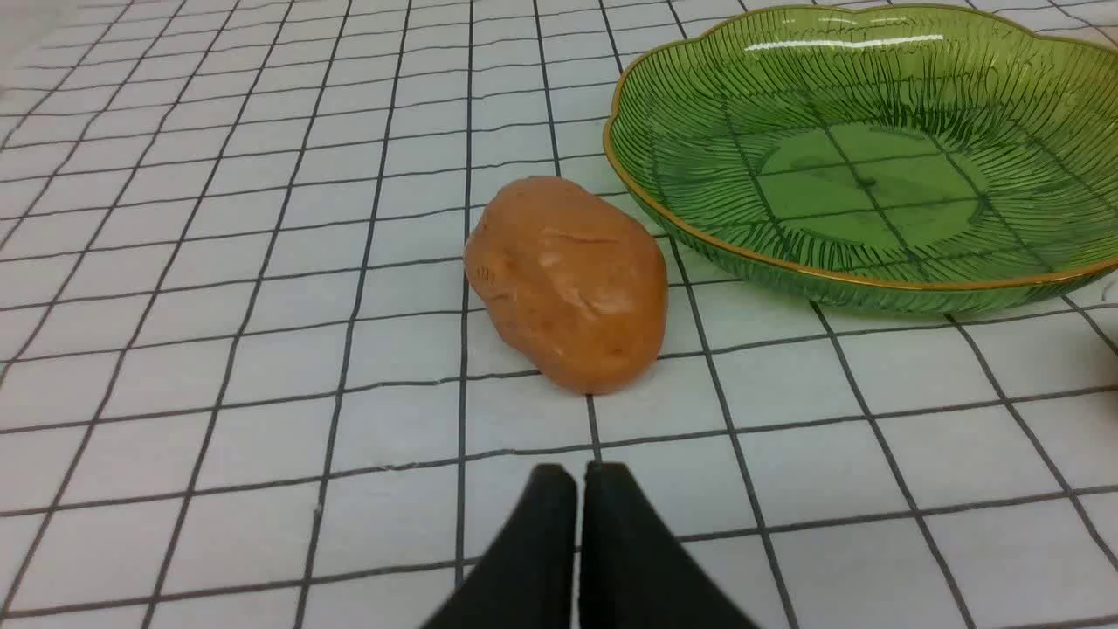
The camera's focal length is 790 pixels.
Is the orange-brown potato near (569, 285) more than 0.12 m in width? no
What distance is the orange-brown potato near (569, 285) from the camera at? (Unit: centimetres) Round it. 27 cm
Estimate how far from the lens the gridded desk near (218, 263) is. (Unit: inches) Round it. 15 in
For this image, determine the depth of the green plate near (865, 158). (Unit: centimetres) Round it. 40 cm
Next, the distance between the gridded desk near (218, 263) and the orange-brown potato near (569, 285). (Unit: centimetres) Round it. 19 cm
